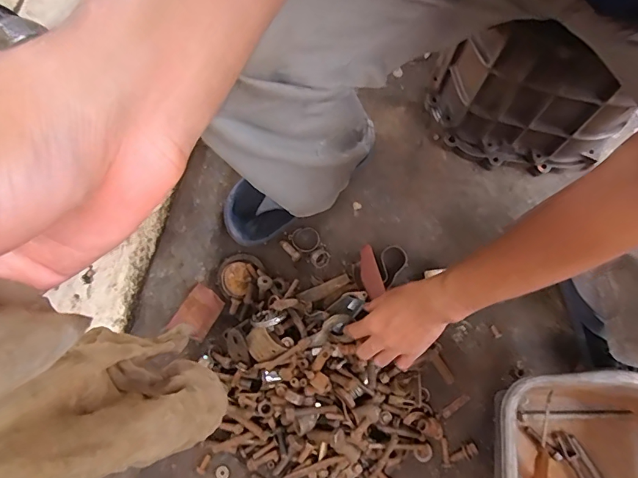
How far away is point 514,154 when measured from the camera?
0.68 m

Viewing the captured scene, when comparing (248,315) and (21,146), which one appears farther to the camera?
(248,315)

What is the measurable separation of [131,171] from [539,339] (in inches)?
26.00

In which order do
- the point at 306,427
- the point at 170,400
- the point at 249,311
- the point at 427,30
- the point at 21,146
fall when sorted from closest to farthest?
the point at 21,146 < the point at 170,400 < the point at 427,30 < the point at 306,427 < the point at 249,311

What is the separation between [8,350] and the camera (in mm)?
113

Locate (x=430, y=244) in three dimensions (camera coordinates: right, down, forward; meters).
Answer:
(0.170, 0.009, 0.669)

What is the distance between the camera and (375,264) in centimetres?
63.6

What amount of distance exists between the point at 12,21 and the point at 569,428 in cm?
91.6

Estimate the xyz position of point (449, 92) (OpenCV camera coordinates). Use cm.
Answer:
(19.8, -22.2, 66.4)

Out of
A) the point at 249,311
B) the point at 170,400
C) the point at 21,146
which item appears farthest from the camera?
the point at 249,311

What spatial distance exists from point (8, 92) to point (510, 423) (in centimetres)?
56.1

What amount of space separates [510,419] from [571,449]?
165 mm

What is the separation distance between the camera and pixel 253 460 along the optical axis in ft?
1.95

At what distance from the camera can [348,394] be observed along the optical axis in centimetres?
58.1

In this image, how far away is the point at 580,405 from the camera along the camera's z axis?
61.7cm

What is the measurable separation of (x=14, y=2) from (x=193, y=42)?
0.89 metres

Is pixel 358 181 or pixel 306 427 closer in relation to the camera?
pixel 306 427

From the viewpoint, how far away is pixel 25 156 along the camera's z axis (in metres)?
0.10

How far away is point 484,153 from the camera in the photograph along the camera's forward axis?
0.68 m

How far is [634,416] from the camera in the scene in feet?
1.98

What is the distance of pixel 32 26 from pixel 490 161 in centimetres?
67.4

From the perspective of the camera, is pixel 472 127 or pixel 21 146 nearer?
pixel 21 146

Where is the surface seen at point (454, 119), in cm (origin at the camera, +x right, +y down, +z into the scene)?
(20.4, -18.1, 66.0)
